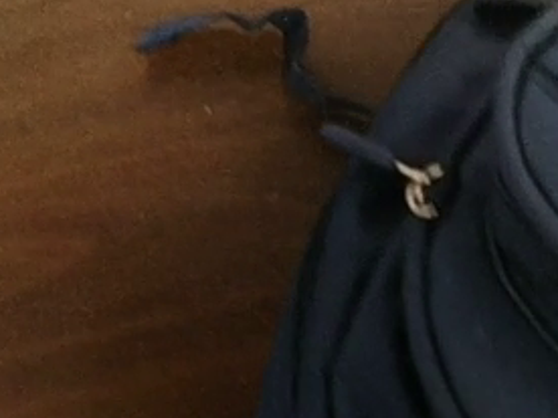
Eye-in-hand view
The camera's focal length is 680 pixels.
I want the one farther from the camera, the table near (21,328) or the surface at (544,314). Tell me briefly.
That would be the table near (21,328).
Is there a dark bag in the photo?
Yes, on the right.
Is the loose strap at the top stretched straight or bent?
It's bent.
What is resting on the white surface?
The surface is brown, not white; a dark blue bag is on it.
